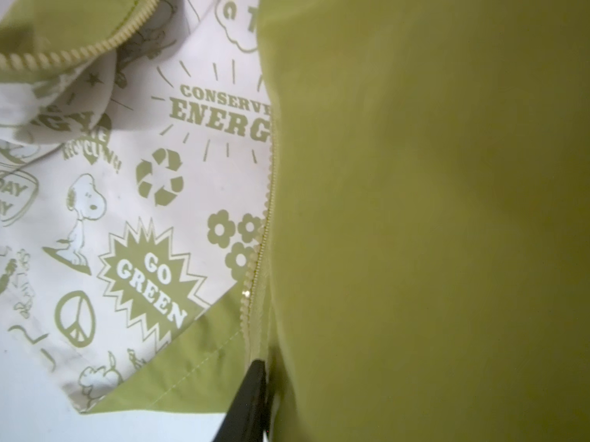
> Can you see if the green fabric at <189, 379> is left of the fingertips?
Yes.
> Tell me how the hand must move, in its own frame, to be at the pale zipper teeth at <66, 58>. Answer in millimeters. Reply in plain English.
It's 89 millimetres left, 97 millimetres up and 61 millimetres forward.
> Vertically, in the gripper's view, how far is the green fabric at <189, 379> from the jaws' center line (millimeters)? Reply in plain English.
Move 32 millimetres down.
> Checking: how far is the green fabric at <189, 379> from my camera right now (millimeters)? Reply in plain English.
126 millimetres from the camera.
